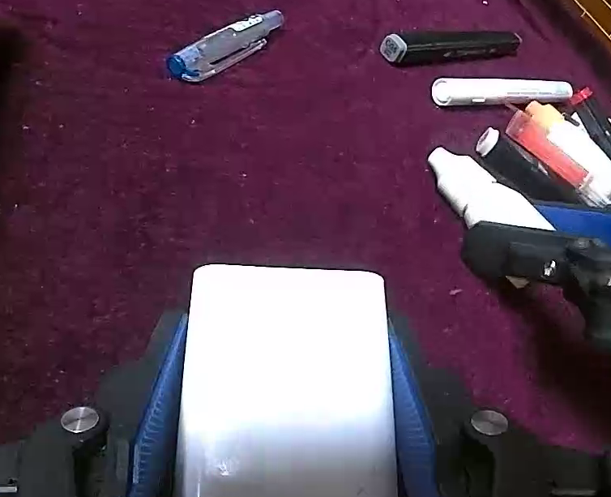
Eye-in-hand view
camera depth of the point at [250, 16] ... 0.21 meters.
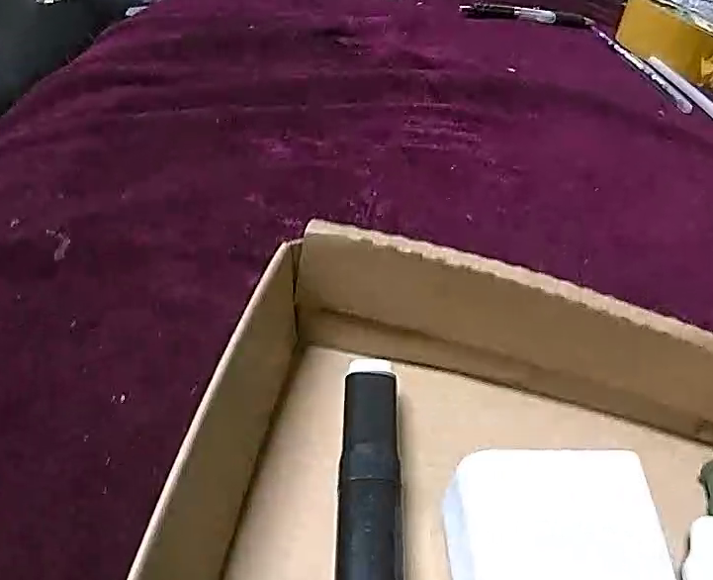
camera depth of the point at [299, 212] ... 0.21 meters.
